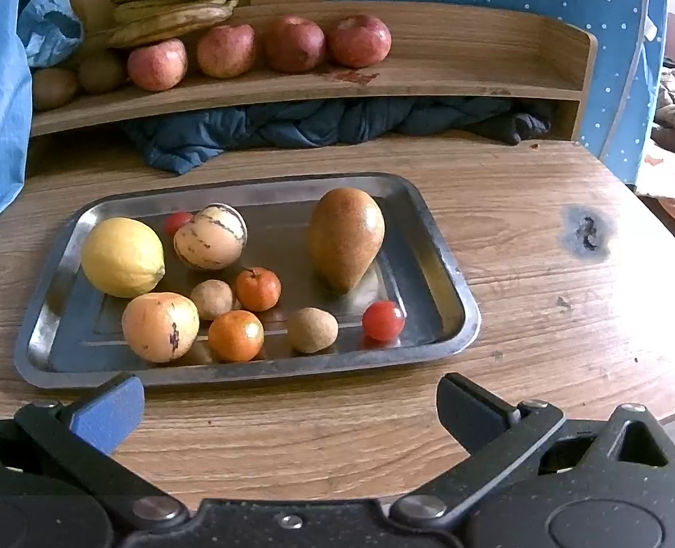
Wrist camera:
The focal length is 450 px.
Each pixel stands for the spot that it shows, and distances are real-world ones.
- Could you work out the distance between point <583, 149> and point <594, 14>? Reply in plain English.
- Measured in 3D, the distance from point <583, 149> to point <594, 14> is 0.198 meters.
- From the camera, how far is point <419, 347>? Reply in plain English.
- Point <419, 347> sits 0.264 meters from the camera.
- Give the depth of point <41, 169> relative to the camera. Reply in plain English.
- The camera's distance to point <41, 169> comes out to 0.455 meters.
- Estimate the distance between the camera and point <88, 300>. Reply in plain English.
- In this image, the depth of point <88, 300> is roughly 0.302 meters.
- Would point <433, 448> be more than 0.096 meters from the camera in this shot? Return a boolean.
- true
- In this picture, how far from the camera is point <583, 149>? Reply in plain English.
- The camera's distance to point <583, 149> comes out to 0.488 meters.
